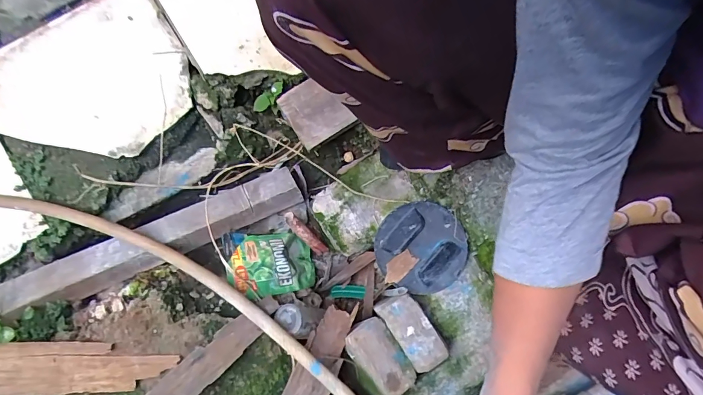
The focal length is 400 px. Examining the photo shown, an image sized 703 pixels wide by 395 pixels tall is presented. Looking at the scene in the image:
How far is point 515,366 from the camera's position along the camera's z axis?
1.074 feet

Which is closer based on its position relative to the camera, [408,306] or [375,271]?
[408,306]

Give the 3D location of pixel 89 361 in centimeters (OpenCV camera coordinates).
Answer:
(-33.4, 21.0, 50.6)

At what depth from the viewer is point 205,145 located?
0.632m

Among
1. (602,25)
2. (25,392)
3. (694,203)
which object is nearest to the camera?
(602,25)

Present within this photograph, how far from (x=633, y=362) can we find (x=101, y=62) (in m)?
0.770

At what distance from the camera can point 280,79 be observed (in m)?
0.595

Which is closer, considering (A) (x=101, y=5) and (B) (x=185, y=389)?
(B) (x=185, y=389)

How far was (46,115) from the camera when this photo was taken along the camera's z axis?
0.587 metres

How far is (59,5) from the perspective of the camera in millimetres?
601

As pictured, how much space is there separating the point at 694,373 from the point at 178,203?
2.145 ft

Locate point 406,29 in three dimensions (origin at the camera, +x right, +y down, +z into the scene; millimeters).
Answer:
(33, -103, 242)

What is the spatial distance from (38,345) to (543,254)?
60.4 centimetres

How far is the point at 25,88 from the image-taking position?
587mm

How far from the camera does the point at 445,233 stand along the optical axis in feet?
2.007

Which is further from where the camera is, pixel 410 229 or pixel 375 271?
pixel 375 271

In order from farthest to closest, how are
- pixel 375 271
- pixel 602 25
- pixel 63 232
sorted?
pixel 375 271
pixel 63 232
pixel 602 25

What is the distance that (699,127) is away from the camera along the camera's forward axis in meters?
0.314

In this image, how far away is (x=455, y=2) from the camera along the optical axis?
0.789 feet

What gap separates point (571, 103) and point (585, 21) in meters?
0.059

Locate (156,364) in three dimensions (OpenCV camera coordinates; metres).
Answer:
(-0.253, 0.217, 0.514)

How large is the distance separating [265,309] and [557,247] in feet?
1.317

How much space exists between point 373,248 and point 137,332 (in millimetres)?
354
